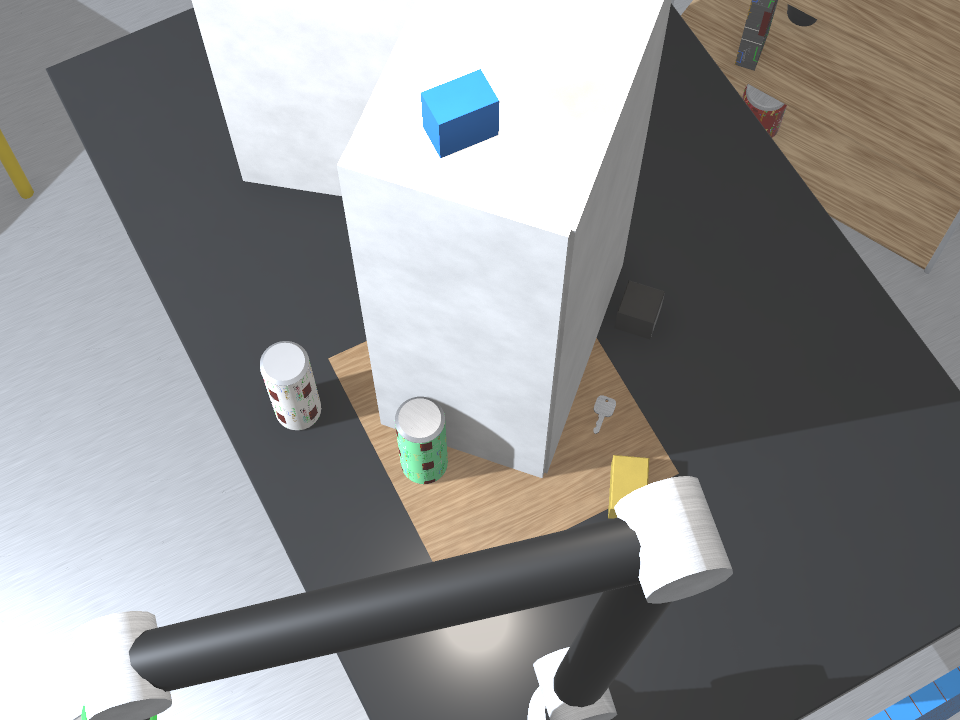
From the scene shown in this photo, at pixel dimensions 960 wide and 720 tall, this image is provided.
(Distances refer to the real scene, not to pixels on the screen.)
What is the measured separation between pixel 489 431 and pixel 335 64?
0.426m

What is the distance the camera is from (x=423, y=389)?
1494mm

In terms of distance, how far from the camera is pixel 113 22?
3009 mm

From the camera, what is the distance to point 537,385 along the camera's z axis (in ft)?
4.535

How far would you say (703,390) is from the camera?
1.650 meters

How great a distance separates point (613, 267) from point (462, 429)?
9.84 inches

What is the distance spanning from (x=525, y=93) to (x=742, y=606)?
66.2 centimetres

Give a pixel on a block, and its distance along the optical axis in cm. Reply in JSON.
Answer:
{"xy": [460, 113], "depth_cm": 110.4}

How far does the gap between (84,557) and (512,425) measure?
4.216 feet

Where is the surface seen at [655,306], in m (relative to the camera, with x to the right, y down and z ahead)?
(0.204, -0.062, 1.646)

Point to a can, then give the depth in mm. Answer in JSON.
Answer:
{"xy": [422, 439], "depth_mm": 1482}

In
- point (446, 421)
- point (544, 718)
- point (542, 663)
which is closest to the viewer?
point (542, 663)

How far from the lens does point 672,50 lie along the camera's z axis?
185.5cm

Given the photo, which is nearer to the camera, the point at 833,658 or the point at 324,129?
the point at 833,658

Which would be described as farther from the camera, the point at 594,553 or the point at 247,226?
the point at 247,226

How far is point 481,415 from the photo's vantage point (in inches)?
59.12

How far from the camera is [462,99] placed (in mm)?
1110

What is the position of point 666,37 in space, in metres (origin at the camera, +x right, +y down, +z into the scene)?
(0.245, -0.424, 1.864)

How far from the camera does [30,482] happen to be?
257.2 centimetres
